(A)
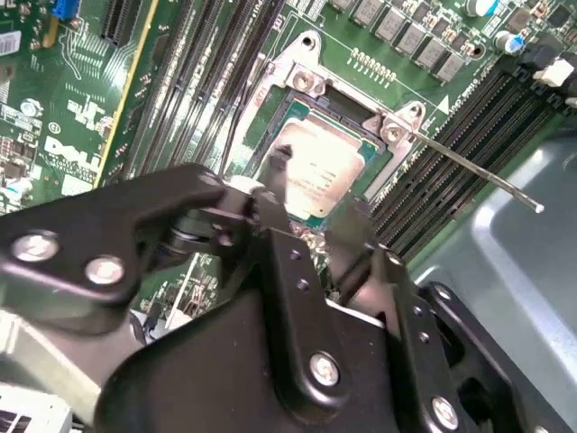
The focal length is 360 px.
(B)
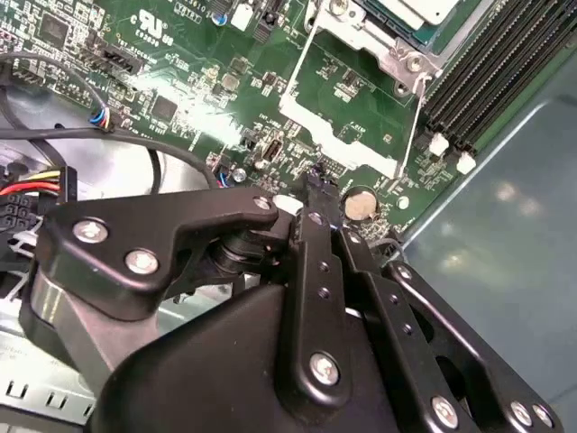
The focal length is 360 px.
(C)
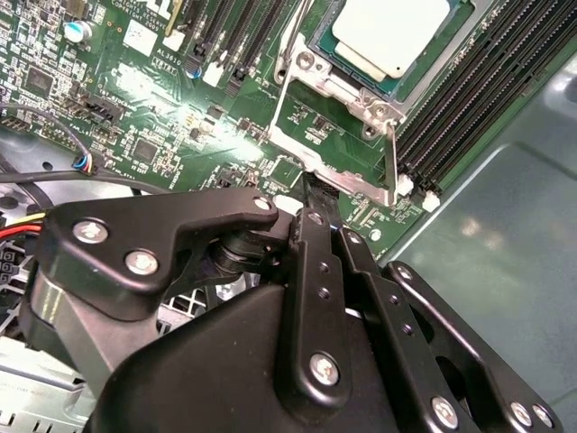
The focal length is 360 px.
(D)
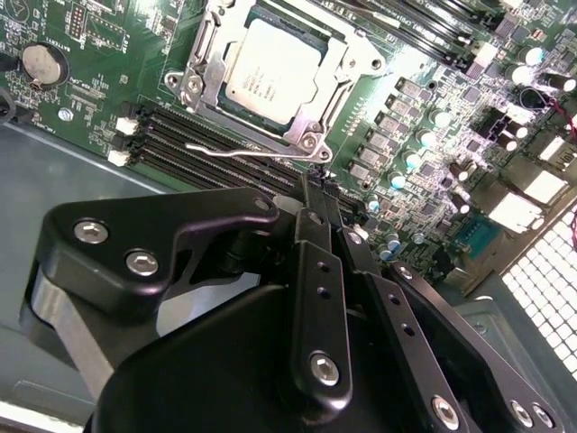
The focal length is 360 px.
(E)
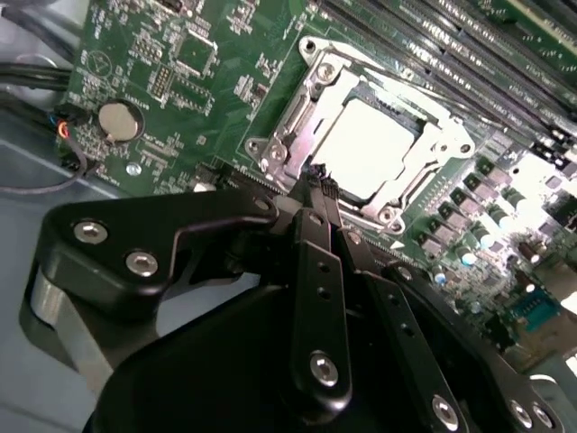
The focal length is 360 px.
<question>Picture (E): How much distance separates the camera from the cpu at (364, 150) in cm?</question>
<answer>Maybe 17.9 cm.</answer>
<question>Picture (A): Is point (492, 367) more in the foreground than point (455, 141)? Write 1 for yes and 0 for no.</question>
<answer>1</answer>
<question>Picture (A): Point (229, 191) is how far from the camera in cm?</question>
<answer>About 11.1 cm from the camera.</answer>
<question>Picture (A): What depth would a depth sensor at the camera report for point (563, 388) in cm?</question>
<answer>Its depth is about 12.1 cm.</answer>
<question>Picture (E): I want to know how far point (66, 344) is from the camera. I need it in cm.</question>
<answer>7.1 cm.</answer>
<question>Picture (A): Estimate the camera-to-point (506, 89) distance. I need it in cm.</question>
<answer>Maybe 15.1 cm.</answer>
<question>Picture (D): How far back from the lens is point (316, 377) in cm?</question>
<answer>Close to 6.1 cm.</answer>
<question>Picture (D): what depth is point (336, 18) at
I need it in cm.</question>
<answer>It's about 17.5 cm away.</answer>
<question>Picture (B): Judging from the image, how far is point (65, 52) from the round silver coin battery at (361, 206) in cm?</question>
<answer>Straight line: 17.4 cm.</answer>
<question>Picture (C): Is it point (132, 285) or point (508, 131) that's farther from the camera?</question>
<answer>Point (508, 131) is further away.</answer>
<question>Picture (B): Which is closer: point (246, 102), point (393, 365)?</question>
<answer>That's point (393, 365).</answer>
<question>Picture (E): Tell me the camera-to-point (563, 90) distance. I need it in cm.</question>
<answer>That's 16.5 cm.</answer>
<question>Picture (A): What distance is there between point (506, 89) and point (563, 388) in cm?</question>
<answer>11.7 cm or so.</answer>
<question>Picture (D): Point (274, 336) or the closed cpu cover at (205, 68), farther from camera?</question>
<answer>The closed cpu cover at (205, 68) is deeper.</answer>
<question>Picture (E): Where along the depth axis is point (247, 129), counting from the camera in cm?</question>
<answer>It's roughly 18.5 cm from the lens.</answer>
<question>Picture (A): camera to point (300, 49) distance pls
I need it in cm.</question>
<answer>Estimated at 14.3 cm.</answer>
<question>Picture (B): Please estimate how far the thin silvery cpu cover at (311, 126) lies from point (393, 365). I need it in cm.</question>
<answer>They're about 14.3 cm apart.</answer>
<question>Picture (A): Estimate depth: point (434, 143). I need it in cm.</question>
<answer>The depth is 14.3 cm.</answer>
